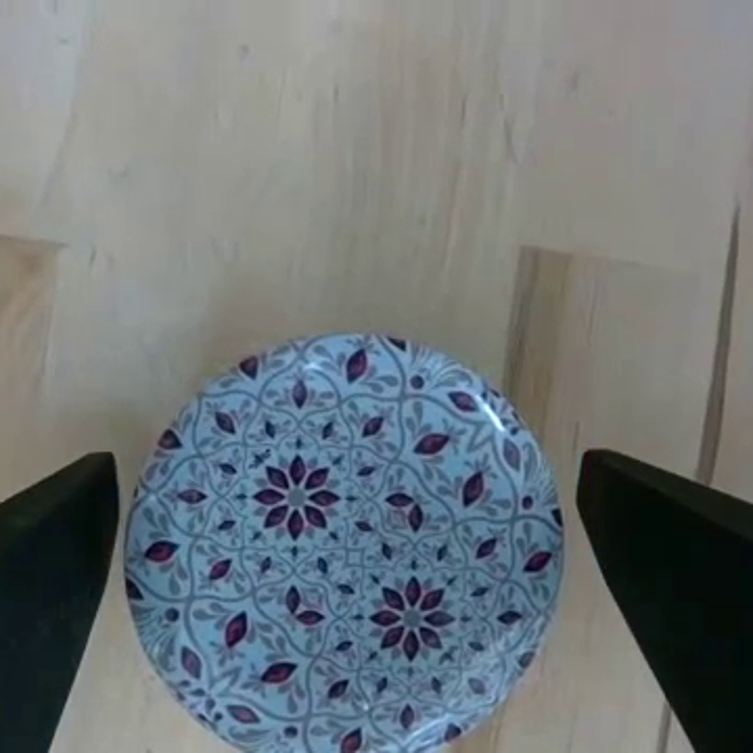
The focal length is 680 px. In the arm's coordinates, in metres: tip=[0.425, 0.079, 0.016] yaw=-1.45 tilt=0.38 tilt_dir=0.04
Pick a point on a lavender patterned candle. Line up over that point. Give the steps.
Lavender patterned candle: at (348, 532)
Going straight down, the gripper lands at: (366, 488)
Error right in the picture ≈ -0.005 m
Error up in the picture ≈ -0.002 m
Picture right, in the arm's axes = (cos(yaw), sin(yaw)) = (cos(-1.45), sin(-1.45)) = (0.121, -0.993)
Picture up, in the arm's axes = (-sin(yaw), cos(yaw)) = (0.993, 0.121)
Move = error right × picture right + error up × picture up = -0.005 × (0.121, -0.993) + (-0.002) × (0.993, 0.121) = (-0.003, 0.005) m
Goal = tip + move = (0.425, 0.079) + (-0.003, 0.005) = (0.422, 0.084) m
Distance to move = √((-0.003)² + 0.005²) = 0.006 m
Lined up before the move (within 0.02 m)? 0.006 < 0.02, so yes
